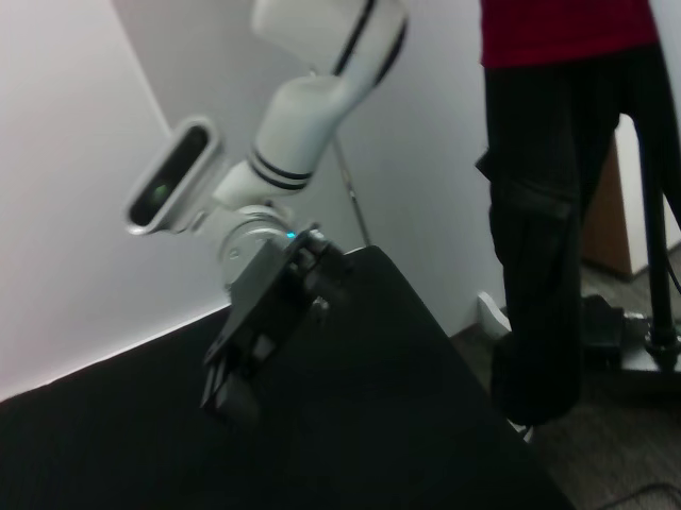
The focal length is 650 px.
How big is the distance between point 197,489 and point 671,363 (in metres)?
1.158

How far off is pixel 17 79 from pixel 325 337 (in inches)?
17.39

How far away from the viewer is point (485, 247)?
1.648 metres

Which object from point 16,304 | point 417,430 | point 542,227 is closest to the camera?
point 417,430

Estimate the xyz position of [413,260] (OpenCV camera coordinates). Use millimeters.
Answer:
(196, 7, 1588)

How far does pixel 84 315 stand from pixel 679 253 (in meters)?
1.616

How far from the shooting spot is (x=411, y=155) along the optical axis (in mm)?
1452

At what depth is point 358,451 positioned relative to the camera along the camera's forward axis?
600 mm

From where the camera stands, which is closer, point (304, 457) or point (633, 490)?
point (304, 457)

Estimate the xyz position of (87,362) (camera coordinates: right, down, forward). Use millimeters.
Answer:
(-329, 141, 875)

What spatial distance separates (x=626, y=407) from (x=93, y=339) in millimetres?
1173

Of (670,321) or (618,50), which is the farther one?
(670,321)

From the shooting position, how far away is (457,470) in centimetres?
54.6

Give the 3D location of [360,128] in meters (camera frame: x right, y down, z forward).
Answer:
(0.057, -0.277, 1.379)

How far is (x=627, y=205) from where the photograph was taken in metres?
1.770

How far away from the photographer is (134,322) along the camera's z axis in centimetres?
87.2

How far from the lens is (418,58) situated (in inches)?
53.68

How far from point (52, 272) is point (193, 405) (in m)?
0.245

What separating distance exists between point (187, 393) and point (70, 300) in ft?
0.663

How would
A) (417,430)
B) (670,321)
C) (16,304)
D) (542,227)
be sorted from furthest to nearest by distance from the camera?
(670,321)
(542,227)
(16,304)
(417,430)

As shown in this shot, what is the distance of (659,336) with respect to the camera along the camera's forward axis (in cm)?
142.5

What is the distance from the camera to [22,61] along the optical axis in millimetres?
700
